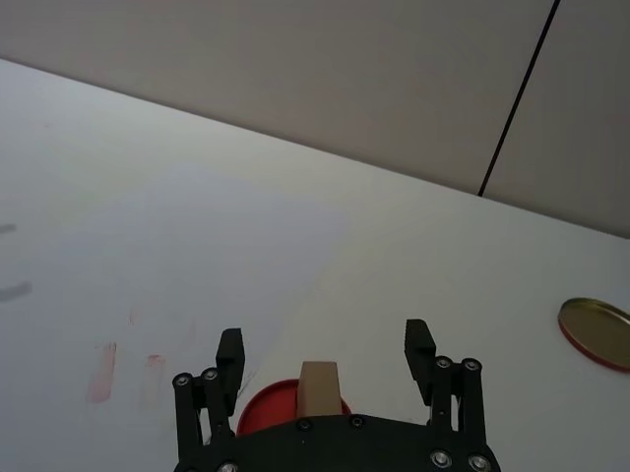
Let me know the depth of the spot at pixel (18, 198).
around 35.3 cm

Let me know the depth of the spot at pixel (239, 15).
around 44.3 cm

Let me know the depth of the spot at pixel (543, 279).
around 34.1 cm

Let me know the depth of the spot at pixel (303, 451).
around 10.4 cm

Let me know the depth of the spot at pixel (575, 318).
around 30.4 cm

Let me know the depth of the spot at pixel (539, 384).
around 26.1 cm

